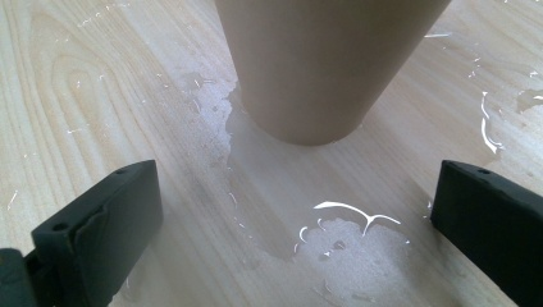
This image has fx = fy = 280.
true distance the spot at (135, 73) to the spot at (172, 99) (millimeters) = 25
estimated depth of the spot at (17, 143) (millimeters) = 111
the spot at (172, 99) or the spot at (30, 17) in front = spot at (172, 99)
the spot at (135, 73)/the spot at (106, 279) closer to camera = spot at (106, 279)
the spot at (465, 32) depth value (millimeters) = 138
viewer distance to the spot at (451, 252) (millimeters) = 92
